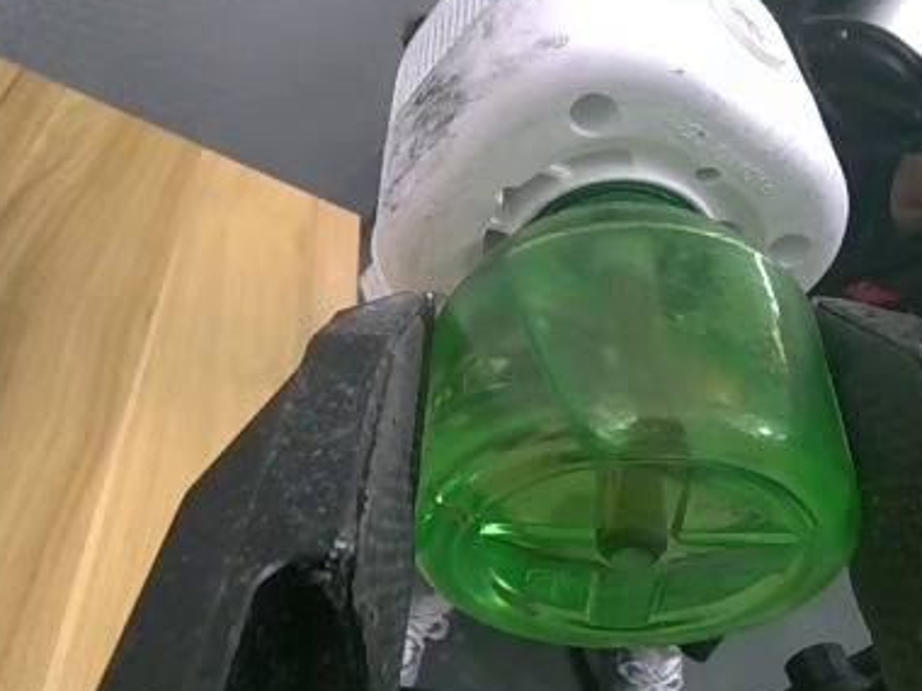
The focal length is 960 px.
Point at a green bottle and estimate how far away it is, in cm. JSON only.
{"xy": [629, 449], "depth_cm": 8.1}
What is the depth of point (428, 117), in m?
0.110
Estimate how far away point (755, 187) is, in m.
0.107
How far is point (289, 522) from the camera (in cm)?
6.2
